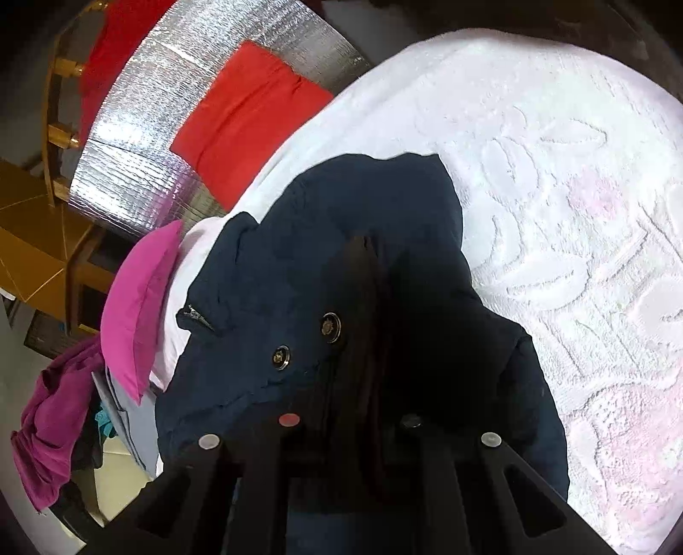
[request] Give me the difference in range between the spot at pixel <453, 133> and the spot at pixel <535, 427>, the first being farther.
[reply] About 9.5cm.
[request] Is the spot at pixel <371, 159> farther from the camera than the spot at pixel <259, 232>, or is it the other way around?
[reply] The spot at pixel <259, 232>.
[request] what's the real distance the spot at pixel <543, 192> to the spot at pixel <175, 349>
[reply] About 63.9cm.
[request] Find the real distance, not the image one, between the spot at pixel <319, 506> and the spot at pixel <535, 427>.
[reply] About 8.4cm.
